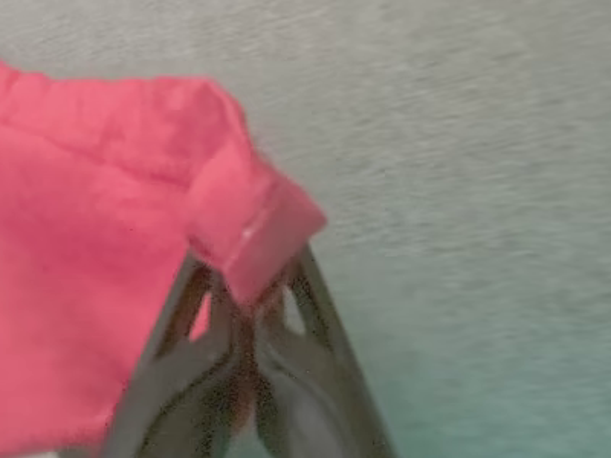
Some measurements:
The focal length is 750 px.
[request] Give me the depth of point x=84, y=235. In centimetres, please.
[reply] 14.9 cm
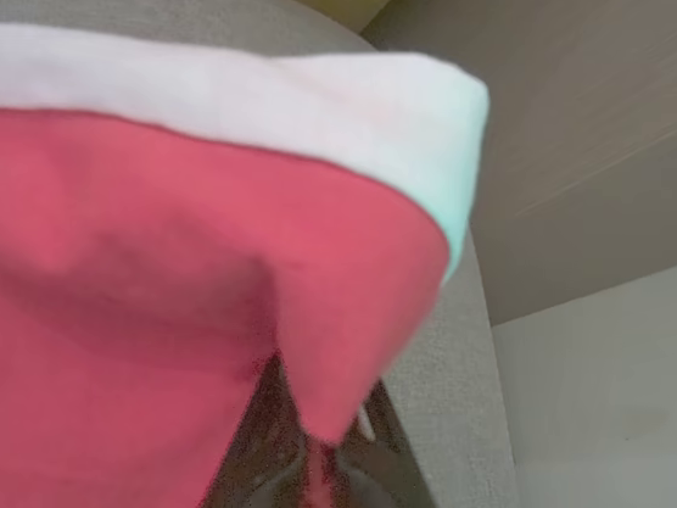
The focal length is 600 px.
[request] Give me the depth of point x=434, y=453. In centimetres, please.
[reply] 24.4 cm
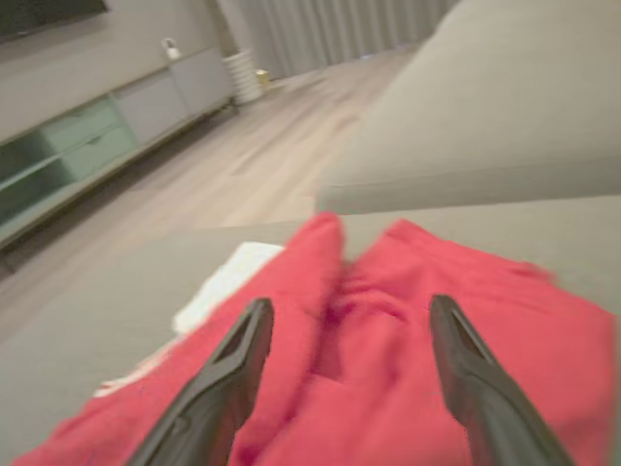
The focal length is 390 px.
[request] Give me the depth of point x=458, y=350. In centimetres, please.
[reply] 8.2 cm
